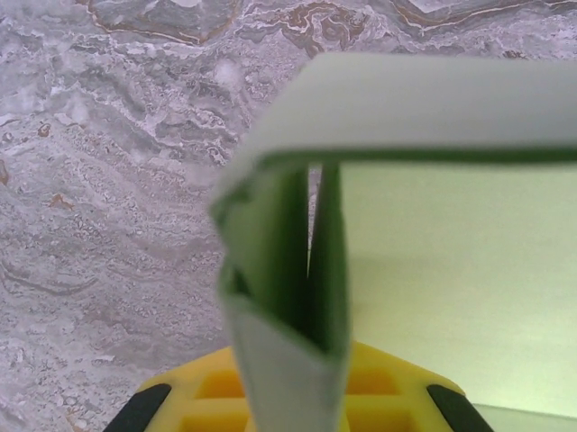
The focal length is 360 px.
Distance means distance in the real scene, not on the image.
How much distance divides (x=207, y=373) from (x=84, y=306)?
141mm

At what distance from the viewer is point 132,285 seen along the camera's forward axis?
17.9 cm

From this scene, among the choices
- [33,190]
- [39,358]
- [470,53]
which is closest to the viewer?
[39,358]

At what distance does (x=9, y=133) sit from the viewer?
20.4cm

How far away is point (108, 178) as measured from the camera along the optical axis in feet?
0.642

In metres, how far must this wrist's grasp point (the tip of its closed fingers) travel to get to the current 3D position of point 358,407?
0.037

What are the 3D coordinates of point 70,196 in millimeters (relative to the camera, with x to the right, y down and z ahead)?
(-122, -11, 193)

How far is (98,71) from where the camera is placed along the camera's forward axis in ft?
0.709

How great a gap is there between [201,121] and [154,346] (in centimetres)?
12.4

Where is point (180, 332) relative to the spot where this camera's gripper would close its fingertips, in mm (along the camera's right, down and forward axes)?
(-56, 22, 79)

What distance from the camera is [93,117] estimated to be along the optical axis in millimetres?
207

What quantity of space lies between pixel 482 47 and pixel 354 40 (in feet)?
0.262

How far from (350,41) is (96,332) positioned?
0.718 ft

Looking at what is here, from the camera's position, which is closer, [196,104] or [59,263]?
[59,263]

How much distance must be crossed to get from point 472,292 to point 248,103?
0.537 ft

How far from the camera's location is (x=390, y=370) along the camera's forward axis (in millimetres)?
68

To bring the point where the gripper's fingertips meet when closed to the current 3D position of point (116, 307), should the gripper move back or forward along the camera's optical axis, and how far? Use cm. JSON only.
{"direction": "forward", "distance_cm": 8.3}

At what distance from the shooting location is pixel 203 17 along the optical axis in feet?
0.746

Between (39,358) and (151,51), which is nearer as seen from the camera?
(39,358)

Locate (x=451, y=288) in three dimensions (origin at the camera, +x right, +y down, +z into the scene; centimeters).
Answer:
(3.9, 1.8, 8.8)

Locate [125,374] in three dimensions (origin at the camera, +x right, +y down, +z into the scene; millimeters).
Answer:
(-79, 75, 167)

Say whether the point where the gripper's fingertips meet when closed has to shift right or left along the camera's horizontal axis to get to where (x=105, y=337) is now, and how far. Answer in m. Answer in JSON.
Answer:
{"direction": "left", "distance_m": 0.093}

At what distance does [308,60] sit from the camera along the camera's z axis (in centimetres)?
21.7

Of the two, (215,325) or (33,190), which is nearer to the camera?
(215,325)

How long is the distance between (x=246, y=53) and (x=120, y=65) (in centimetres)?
7.9

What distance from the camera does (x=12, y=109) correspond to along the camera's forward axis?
0.685 feet

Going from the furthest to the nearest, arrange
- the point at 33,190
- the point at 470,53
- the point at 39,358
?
the point at 470,53 > the point at 33,190 > the point at 39,358
